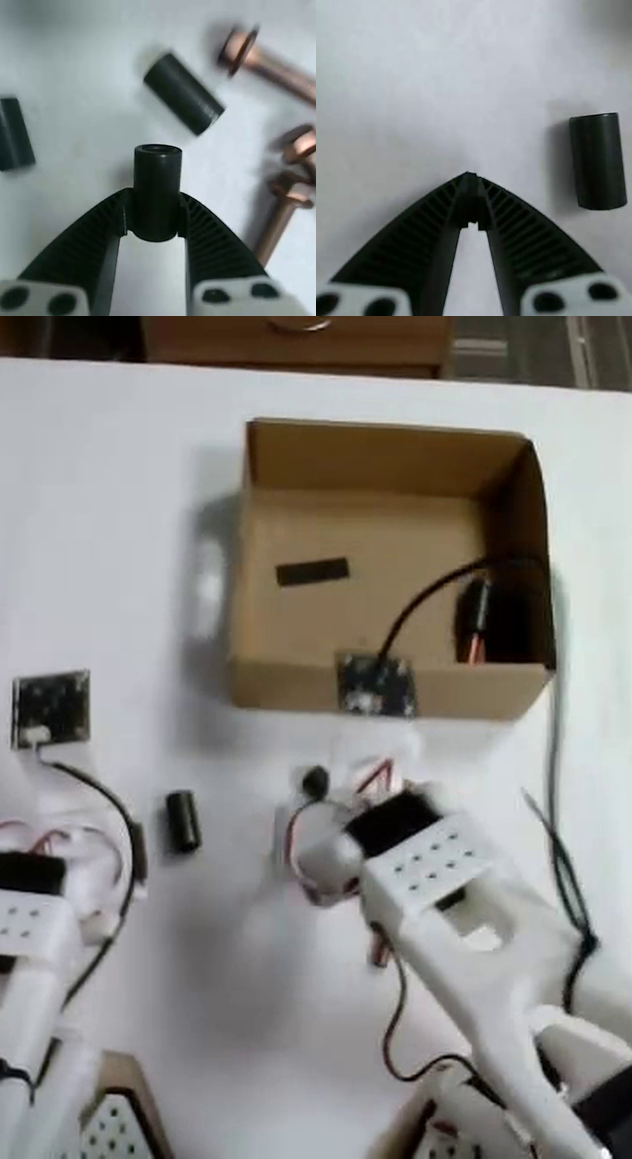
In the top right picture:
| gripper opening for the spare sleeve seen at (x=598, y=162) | 1.8 centimetres |
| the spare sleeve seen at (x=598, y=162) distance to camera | 12.5 centimetres |
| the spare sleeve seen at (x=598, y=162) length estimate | 3.5 centimetres |
